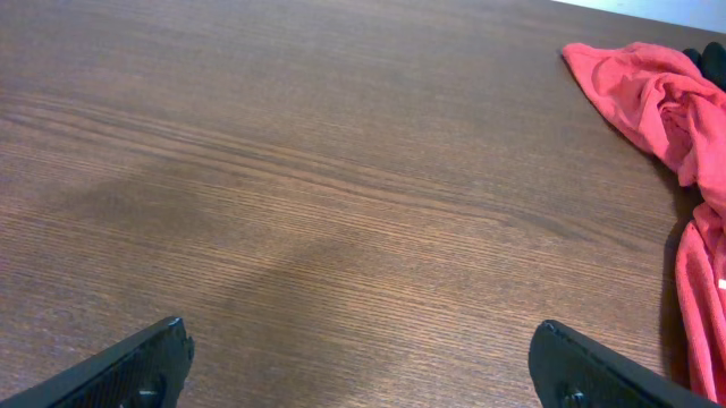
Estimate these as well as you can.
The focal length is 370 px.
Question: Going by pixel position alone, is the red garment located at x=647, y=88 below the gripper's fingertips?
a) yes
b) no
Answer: b

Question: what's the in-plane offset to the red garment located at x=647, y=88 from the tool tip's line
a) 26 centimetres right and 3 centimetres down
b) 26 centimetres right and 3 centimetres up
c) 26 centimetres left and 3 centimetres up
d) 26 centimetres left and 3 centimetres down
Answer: b

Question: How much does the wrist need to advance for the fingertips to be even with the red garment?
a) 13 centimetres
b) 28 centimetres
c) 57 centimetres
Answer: b

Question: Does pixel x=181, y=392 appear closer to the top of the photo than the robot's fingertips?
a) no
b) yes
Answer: a

